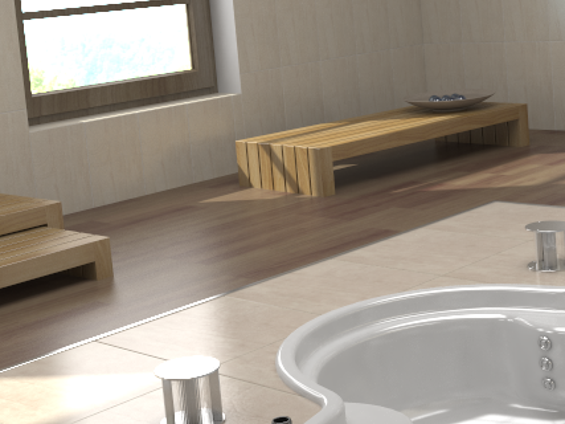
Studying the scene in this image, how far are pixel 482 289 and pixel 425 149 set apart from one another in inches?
111

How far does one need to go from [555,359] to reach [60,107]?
2958 millimetres

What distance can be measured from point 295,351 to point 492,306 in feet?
2.34

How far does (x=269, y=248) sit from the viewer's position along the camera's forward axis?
4369 millimetres

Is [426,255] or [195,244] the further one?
[195,244]

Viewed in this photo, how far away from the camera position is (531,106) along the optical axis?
21.6 ft

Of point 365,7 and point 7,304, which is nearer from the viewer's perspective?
point 7,304

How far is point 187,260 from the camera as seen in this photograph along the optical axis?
4307mm

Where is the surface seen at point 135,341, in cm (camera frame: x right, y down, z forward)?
(-42, 36, 341)

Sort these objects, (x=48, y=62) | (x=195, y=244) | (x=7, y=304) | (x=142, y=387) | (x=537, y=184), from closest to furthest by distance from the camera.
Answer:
(x=142, y=387), (x=7, y=304), (x=195, y=244), (x=537, y=184), (x=48, y=62)

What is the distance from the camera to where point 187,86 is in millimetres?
6012

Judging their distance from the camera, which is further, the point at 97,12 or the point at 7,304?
the point at 97,12

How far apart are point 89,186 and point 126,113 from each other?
405 mm

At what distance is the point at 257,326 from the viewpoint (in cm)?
343

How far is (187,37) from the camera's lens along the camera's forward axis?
19.7ft

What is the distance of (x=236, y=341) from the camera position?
3.32 m

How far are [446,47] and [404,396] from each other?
12.4 ft

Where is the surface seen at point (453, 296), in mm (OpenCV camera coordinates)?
(514, 251, 3544)

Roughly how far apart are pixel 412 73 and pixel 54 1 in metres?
2.41

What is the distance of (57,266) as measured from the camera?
4020 mm

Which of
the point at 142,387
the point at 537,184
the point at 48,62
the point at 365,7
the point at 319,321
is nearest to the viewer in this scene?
the point at 142,387

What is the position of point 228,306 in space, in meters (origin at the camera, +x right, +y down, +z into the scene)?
(-0.17, 0.29, 3.66)

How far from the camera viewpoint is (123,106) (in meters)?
5.77
